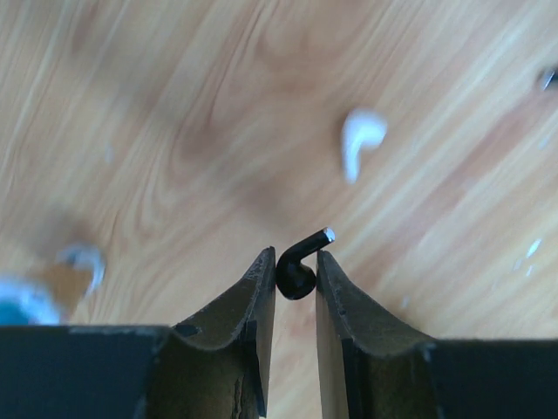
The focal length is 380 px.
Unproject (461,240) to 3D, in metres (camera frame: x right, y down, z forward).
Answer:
(0.093, 0.016, 0.185)

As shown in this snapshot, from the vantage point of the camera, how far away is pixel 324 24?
0.156 m

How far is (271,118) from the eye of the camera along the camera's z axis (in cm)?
17.5

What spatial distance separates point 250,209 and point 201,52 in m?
0.076

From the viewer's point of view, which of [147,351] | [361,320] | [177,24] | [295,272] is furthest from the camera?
[177,24]

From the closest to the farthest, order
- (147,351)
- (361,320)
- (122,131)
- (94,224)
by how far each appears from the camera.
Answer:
(147,351) → (361,320) → (122,131) → (94,224)

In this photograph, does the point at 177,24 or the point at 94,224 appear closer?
the point at 177,24

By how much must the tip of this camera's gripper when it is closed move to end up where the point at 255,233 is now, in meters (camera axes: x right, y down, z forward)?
(-0.019, -0.006, 0.051)

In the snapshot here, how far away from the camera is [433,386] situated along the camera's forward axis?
1.25 inches

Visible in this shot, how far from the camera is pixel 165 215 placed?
203mm

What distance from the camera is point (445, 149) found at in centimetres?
16.9

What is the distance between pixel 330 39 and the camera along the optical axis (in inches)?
6.22

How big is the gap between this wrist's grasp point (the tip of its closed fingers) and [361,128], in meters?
0.061

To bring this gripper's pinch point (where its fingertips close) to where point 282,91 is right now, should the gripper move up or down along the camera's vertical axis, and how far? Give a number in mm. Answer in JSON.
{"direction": "up", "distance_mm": 72}

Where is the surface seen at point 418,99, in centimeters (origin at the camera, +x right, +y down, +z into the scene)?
(6.1, -4.8, 16.2)

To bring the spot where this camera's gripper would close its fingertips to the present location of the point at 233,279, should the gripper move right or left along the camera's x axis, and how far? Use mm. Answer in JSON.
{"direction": "left", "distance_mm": 32}

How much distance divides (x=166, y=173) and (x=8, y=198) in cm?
9.4

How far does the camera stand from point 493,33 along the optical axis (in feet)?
0.485

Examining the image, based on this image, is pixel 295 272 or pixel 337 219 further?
pixel 337 219

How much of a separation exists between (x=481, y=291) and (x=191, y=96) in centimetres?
17.8

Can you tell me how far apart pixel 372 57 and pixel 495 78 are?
2.08 inches

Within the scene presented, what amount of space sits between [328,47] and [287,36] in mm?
18

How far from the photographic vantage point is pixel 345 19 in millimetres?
154

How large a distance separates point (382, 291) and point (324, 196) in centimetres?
6.4

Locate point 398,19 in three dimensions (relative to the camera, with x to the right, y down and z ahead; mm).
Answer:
(49, -77, 151)

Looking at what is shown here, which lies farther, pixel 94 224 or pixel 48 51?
pixel 94 224

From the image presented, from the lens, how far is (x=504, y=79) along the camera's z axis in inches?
6.07
